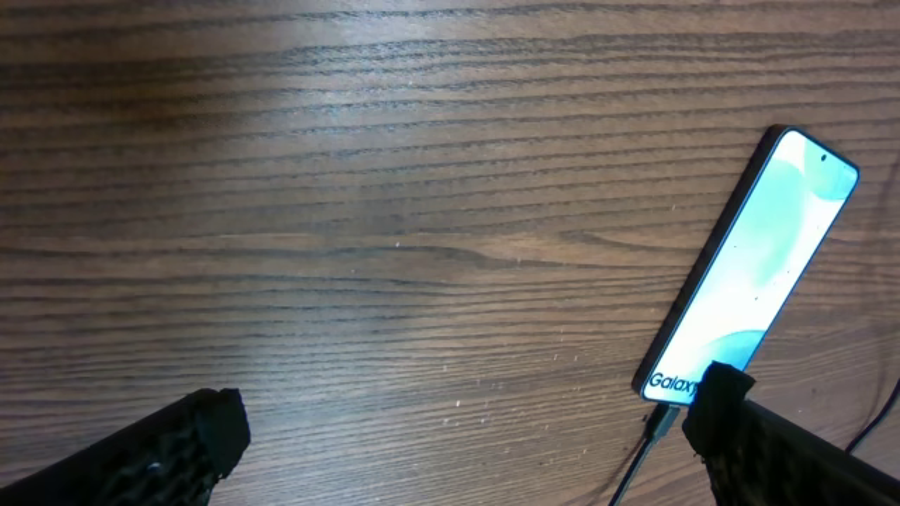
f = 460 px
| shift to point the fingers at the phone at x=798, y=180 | 7 inches to the right, 0 inches up |
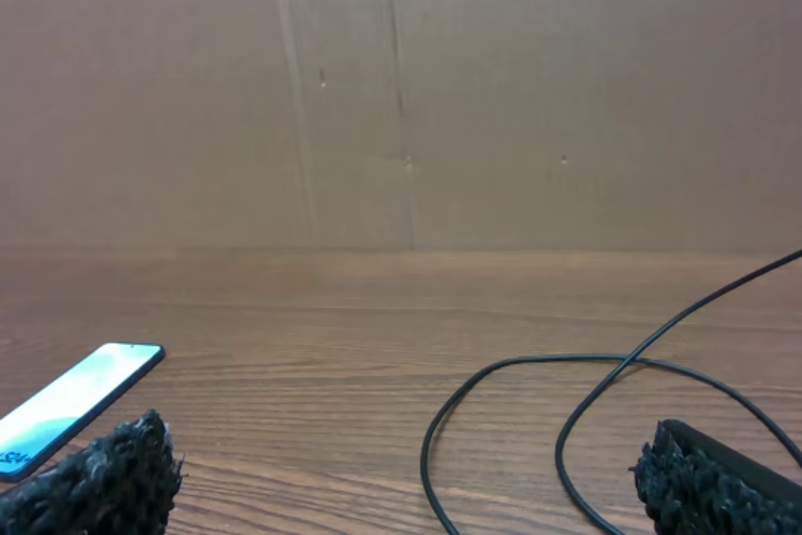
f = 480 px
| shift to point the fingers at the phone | 12 inches to the left, 8 inches down |
